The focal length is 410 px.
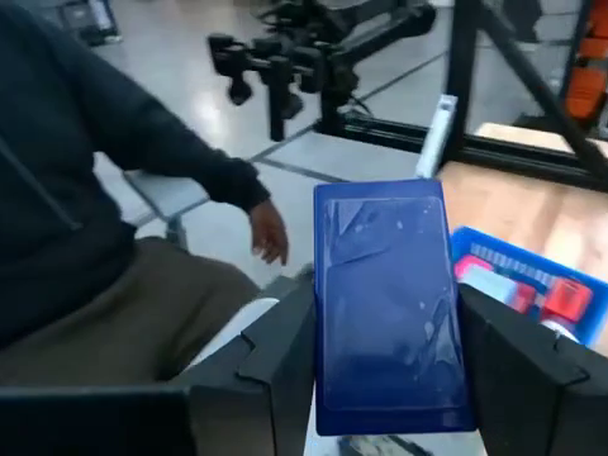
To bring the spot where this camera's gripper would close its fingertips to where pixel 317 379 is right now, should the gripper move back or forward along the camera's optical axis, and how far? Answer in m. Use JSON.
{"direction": "back", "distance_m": 0.021}

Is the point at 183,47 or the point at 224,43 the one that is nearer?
the point at 224,43

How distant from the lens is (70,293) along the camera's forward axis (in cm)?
65.3

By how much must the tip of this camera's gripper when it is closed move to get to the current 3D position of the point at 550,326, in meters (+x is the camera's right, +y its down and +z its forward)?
(0.162, 0.055, 0.179)

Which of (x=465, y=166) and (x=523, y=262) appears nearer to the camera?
(x=523, y=262)

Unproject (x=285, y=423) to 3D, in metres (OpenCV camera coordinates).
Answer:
(-0.003, 0.033, 0.069)

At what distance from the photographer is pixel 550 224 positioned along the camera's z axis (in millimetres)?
488

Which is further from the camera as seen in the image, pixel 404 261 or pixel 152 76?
pixel 152 76

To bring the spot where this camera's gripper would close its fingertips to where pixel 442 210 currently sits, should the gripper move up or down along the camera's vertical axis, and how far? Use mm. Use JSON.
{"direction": "up", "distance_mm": 23}

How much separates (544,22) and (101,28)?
3.781 meters

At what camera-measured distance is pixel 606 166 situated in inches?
20.85

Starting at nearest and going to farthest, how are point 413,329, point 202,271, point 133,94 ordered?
1. point 413,329
2. point 133,94
3. point 202,271

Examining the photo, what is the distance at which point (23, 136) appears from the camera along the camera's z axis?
1.888ft

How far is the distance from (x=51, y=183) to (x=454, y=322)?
66.5 centimetres

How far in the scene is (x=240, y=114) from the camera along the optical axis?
347.7cm

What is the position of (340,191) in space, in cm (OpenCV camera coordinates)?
(1.0, -0.9, 10.5)

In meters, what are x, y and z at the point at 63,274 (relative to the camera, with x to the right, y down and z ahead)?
(-0.355, 0.069, 0.644)

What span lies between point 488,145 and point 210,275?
1.771 ft

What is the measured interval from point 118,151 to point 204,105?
117.32 inches

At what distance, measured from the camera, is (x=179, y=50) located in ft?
13.309

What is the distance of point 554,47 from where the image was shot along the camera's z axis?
215.5cm

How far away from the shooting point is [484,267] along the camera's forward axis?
0.362m

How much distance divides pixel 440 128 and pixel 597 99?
81.41 inches

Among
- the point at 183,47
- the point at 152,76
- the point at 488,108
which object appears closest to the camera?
the point at 488,108

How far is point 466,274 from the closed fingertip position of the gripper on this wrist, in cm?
28.0

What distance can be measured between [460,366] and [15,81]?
670 mm

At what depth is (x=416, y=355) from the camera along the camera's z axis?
0.279 feet
